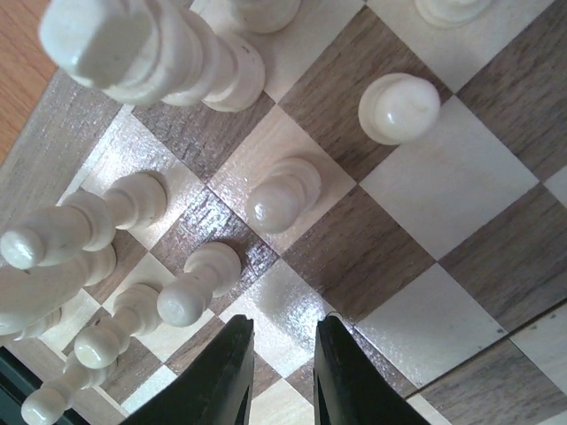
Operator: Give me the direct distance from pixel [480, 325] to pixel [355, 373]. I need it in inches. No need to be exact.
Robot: My estimate is 2 inches.
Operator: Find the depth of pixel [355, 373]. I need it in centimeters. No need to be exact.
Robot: Roughly 6 centimeters.
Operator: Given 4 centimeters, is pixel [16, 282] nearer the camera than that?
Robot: No.
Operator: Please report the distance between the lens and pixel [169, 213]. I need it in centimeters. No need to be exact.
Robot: I'd say 10 centimeters.
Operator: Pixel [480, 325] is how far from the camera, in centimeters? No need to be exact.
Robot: It's about 9 centimeters away.
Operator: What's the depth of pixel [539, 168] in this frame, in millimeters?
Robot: I'd estimate 81 millimeters.
